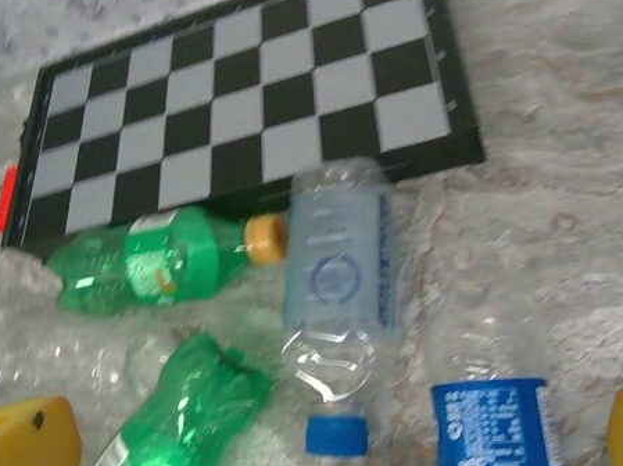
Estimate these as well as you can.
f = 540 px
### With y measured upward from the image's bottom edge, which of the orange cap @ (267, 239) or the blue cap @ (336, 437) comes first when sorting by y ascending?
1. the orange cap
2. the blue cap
2

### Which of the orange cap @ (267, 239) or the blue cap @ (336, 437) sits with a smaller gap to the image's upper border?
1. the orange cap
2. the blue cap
1

